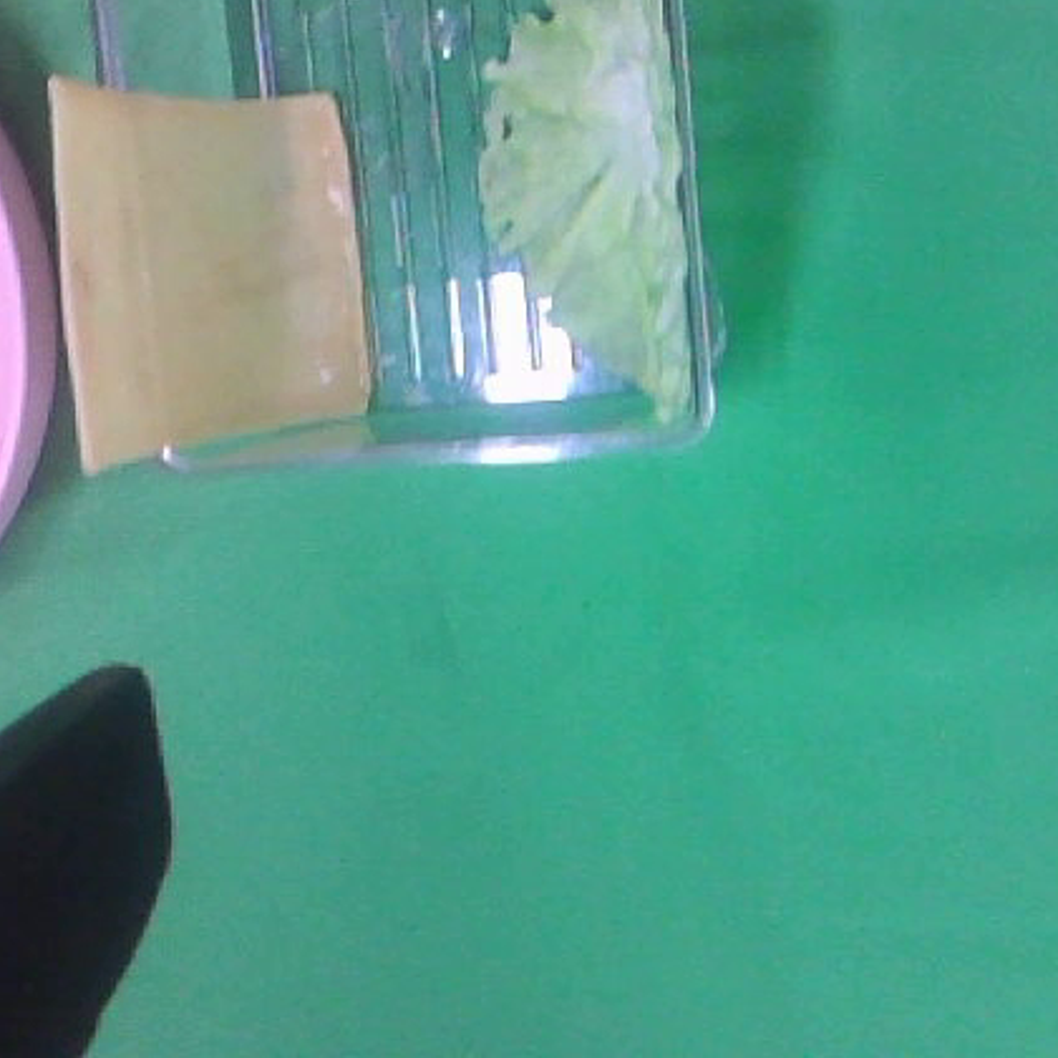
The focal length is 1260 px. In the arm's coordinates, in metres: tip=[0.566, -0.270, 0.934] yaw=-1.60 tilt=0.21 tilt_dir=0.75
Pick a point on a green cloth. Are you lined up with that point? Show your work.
Green cloth: at (714, 749)
Going straight down, the gripper lands at: (719, 382)
Gap right in the image ≈ 0.001 m
Gap up in the image ≈ -0.097 m
Image right, in the arm's axes = (cos(yaw), sin(yaw)) = (cos(-1.60), sin(-1.60)) = (-0.029, -1.000)
Image up, in the arm's axes = (-sin(yaw), cos(yaw)) = (1.000, -0.029)
Move = gap right * image right + gap up * image up = 0.001 * (-0.029, -1.000) + (-0.097) * (1.000, -0.029) = (-0.097, 0.002) m
New position = tip + move = (0.566, -0.270) + (-0.097, 0.002) = (0.469, -0.268) m
Distance to move = sqrt((-0.097)^2 + 0.002^2) = 0.097 m
Lined up (within 0.02 m)? 0.097 >= 0.02, so no
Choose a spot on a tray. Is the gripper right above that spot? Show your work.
Tray: at (215, 1)
Going straight down, the gripper lands at: (719, 382)
Gap right in the image ≈ -0.134 m
Gap up in the image ≈ 0.088 m
Image right, in the arm's axes = (cos(yaw), sin(yaw)) = (cos(-1.60), sin(-1.60)) = (-0.029, -1.000)
Image up, in the arm's axes = (-sin(yaw), cos(yaw)) = (1.000, -0.029)
Move = gap right * image right + gap up * image up = -0.134 * (-0.029, -1.000) + 0.088 * (1.000, -0.029) = (0.092, 0.131) m
New position = tip + move = (0.566, -0.270) + (0.092, 0.131) = (0.658, -0.139) m
Distance to move = sqrt(0.092^2 + 0.131^2) = 0.160 m
Lined up (within 0.02 m)? 0.160 >= 0.02, so no
